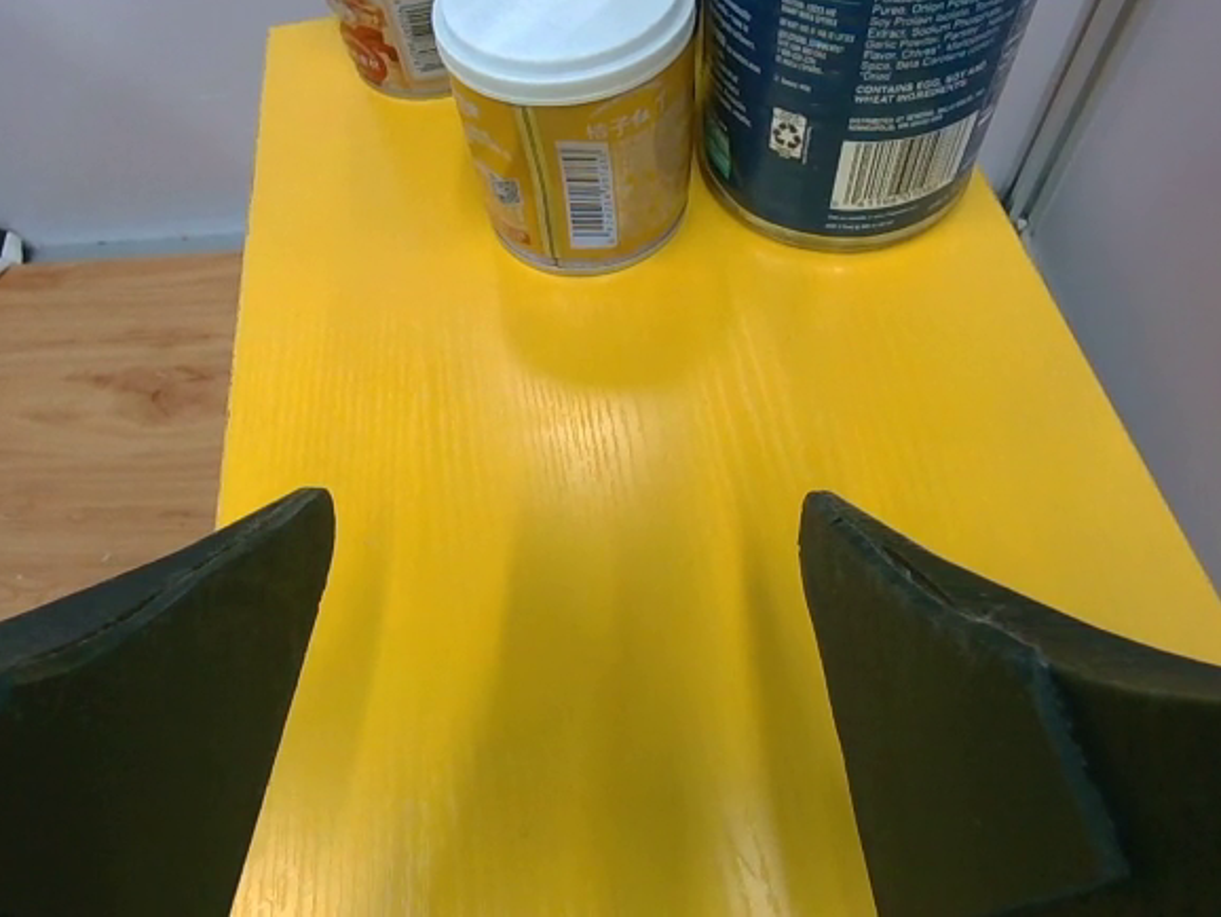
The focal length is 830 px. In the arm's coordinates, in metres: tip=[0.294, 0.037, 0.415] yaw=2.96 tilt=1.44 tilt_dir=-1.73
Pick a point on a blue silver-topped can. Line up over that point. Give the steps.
Blue silver-topped can: at (865, 20)
Spot straight below the gripper: (593, 613)
Gap right in the picture ~ 0.067 m
Gap up in the picture ~ 0.104 m
Picture right, in the arm's axes = (cos(yaw), sin(yaw)) = (cos(2.96), sin(2.96)) = (-0.984, 0.181)
Picture up, in the arm's axes = (-sin(yaw), cos(yaw)) = (-0.181, -0.984)
Move = gap right * picture right + gap up * picture up = 0.067 * (-0.984, 0.181) + 0.104 * (-0.181, -0.984) = (-0.085, -0.090) m
New position = tip + move = (0.294, 0.037) + (-0.085, -0.090) = (0.209, -0.053) m
Distance to move = sqrt((-0.085)**2 + (-0.090)**2) = 0.124 m
Already lined up (within 0.02 m)? 0.124 >= 0.02, so no
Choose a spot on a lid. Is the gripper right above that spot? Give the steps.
Lid: at (565, 9)
Spot straight below the gripper: (593, 613)
Gap right in the picture ~ 0.000 m
Gap up in the picture ~ 0.123 m
Picture right, in the arm's axes = (cos(yaw), sin(yaw)) = (cos(2.96), sin(2.96)) = (-0.984, 0.181)
Picture up, in the arm's axes = (-sin(yaw), cos(yaw)) = (-0.181, -0.984)
Move = gap right * picture right + gap up * picture up = 0.000 * (-0.984, 0.181) + 0.123 * (-0.181, -0.984) = (-0.022, -0.121) m
New position = tip + move = (0.294, 0.037) + (-0.022, -0.121) = (0.272, -0.084) m
Distance to move = sqrt((-0.022)**2 + (-0.121)**2) = 0.123 m
Lined up (within 0.02 m)? 0.123 >= 0.02, so no
